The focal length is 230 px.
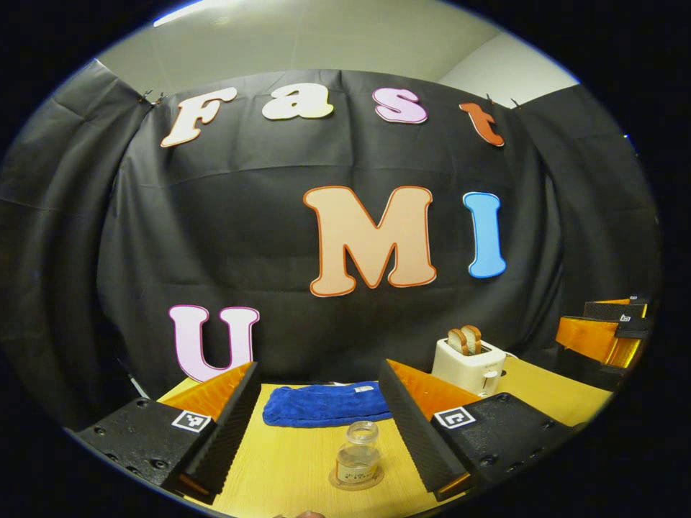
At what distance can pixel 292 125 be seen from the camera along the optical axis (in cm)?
59.9

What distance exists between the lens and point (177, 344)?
1.592 ft

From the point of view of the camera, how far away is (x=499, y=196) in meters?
0.64

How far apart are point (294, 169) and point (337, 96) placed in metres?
0.42

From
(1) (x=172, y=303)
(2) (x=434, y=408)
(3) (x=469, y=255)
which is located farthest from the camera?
(3) (x=469, y=255)

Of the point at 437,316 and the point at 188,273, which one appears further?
the point at 437,316

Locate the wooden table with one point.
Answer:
[291, 467]

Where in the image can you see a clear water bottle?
(357, 455)

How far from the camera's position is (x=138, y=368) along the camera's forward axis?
1.486 feet

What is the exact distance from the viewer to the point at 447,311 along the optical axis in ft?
1.98

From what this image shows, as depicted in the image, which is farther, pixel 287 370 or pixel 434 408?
pixel 287 370

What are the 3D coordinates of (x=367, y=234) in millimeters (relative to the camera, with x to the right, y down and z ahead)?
(57, -70, 585)

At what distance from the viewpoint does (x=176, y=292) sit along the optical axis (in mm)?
510

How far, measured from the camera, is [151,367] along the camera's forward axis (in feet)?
1.54

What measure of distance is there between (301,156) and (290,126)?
14.5cm

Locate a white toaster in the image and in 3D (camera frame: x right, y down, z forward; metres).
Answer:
[469,363], at (0.269, 0.245, 0.388)

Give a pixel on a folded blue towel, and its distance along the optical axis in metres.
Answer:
(322, 404), 0.418 metres

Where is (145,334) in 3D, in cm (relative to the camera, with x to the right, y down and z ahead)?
(-61.1, 26.8, 47.4)

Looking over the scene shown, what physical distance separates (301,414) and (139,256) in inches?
26.24

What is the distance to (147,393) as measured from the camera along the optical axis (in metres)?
0.45

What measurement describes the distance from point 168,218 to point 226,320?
383 mm
